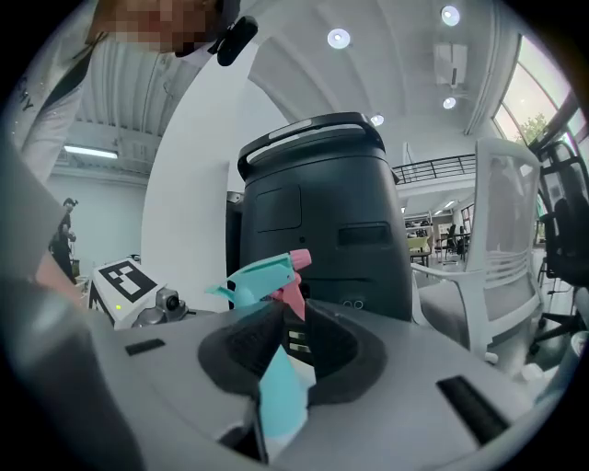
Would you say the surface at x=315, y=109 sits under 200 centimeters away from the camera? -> No.
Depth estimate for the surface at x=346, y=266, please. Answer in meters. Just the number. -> 0.30
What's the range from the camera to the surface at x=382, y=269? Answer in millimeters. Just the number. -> 275
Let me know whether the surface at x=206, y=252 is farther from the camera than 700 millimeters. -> No.
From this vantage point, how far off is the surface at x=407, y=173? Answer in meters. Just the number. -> 4.08
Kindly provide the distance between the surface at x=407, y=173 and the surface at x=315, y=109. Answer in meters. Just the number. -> 4.05
